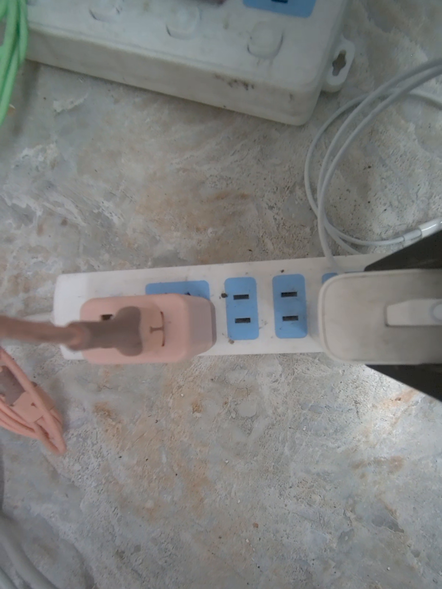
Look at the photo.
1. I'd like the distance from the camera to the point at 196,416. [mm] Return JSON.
{"result_mm": 165}
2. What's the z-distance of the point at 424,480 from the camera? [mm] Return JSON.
{"result_mm": 143}
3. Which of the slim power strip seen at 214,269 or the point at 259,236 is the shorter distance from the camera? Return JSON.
{"result": "slim power strip seen at 214,269"}
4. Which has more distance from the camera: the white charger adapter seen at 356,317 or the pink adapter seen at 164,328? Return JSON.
{"result": "pink adapter"}
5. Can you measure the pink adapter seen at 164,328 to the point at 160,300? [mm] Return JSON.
{"result_mm": 11}
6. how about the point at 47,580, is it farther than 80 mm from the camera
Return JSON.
{"result": true}
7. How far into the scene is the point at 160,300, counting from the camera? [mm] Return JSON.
{"result_mm": 101}
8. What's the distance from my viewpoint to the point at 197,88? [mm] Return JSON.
{"result_mm": 157}
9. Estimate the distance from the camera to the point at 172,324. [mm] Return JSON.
{"result_mm": 100}
